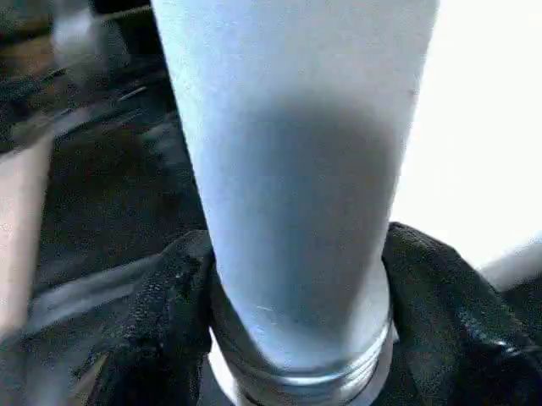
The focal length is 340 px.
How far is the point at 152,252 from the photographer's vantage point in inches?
7.25

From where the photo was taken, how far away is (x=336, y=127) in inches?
1.86

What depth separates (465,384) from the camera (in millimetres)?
61

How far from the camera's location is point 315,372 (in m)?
0.079

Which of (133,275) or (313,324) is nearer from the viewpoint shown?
(313,324)

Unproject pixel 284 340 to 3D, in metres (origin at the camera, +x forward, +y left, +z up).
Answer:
(0.076, -0.003, -0.030)

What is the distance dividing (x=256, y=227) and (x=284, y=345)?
1.32 inches

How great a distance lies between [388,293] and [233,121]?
0.056 m

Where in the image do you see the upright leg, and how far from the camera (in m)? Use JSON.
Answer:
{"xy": [288, 169], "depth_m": 0.051}

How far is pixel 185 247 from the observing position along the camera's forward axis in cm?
8.3

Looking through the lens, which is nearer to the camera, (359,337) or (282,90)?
(282,90)

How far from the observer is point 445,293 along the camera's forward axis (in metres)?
0.067

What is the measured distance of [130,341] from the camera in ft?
0.193

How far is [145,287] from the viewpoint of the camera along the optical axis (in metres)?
0.071

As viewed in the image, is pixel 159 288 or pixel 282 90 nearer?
pixel 282 90

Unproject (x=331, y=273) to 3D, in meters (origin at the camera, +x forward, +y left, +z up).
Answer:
(0.065, -0.012, -0.013)

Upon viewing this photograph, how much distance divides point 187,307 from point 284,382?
0.032 meters
